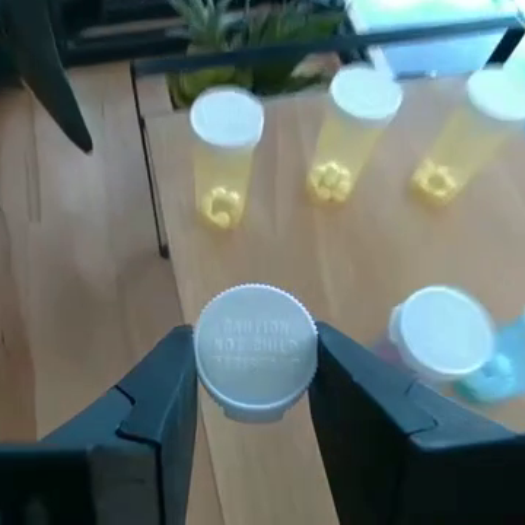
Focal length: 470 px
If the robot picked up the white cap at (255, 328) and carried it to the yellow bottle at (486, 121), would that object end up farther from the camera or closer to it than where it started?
farther

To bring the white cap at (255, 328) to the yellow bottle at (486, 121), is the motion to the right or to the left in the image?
right

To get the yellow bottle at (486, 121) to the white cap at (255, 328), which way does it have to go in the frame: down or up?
down

